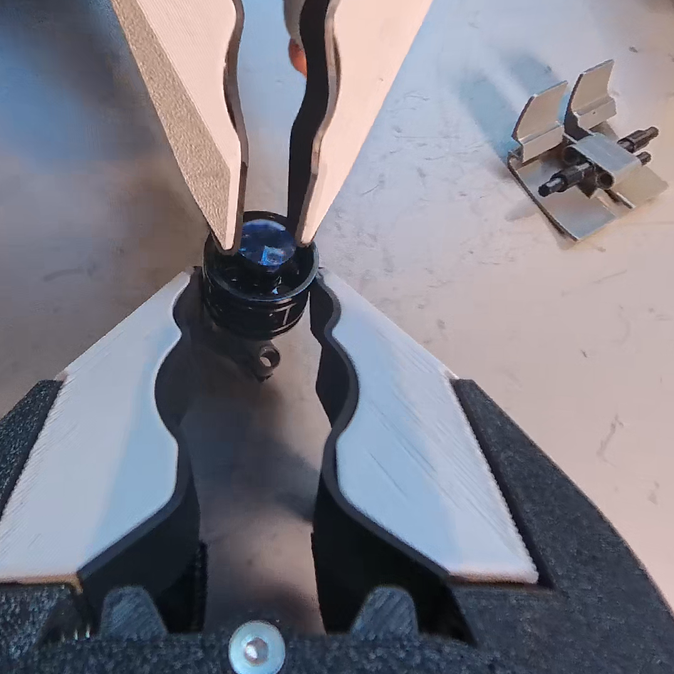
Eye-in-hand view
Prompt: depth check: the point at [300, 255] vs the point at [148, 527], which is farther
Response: The point at [300, 255].

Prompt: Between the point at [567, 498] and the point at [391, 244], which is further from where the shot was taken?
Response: It's the point at [391, 244].

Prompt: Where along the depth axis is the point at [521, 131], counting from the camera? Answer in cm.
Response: Roughly 20.1 cm.

